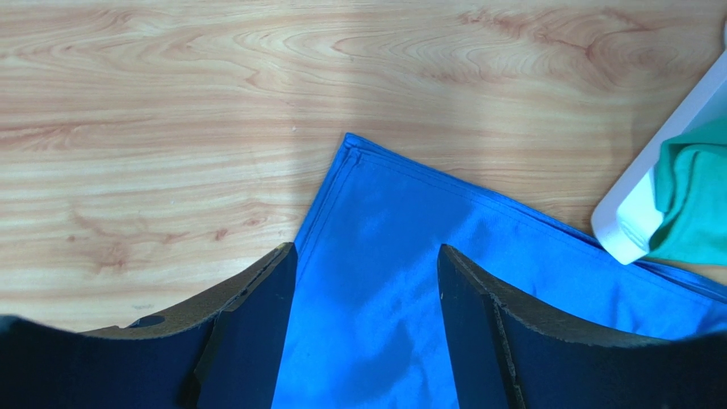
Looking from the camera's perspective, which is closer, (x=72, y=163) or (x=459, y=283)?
(x=459, y=283)

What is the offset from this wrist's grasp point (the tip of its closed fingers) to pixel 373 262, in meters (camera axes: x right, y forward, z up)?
(0.004, 0.086, -0.016)

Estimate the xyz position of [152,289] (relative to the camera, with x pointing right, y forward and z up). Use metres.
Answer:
(-0.136, 0.230, -0.051)

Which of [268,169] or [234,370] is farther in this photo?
[268,169]

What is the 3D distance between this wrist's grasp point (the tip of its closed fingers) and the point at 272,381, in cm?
5.8

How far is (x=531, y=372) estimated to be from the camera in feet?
0.211

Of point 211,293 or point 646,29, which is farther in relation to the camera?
point 646,29

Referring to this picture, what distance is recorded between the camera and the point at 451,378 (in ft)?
0.781

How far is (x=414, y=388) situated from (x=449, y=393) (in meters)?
0.023

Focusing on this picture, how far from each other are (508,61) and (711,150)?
0.404ft

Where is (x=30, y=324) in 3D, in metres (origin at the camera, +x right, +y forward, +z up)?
(-0.034, 0.037, -0.012)

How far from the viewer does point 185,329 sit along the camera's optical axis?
0.067m

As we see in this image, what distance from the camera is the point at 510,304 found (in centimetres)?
8.6

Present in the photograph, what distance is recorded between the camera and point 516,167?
0.790 feet

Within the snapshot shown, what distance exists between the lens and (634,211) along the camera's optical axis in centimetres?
22.3

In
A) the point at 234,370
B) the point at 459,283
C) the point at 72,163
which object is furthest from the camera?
the point at 72,163

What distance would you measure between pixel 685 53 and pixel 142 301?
391 mm

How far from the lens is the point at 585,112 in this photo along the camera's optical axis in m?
0.243

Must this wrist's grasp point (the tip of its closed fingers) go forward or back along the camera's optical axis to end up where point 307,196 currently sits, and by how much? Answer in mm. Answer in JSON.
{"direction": "forward", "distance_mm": 86}

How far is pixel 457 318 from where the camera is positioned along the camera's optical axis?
11.5 centimetres

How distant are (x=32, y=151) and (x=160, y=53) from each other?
9.9 cm

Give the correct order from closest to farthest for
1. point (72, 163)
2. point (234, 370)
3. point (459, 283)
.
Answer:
point (234, 370), point (459, 283), point (72, 163)

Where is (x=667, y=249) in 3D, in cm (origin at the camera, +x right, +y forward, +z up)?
(18.9, 23.0, -2.6)

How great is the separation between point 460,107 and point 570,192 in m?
0.093

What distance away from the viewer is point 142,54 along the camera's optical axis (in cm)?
22.9

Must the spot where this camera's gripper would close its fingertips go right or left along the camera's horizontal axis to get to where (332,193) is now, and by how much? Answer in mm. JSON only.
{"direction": "left", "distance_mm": 22}

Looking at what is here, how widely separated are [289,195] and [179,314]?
159 millimetres
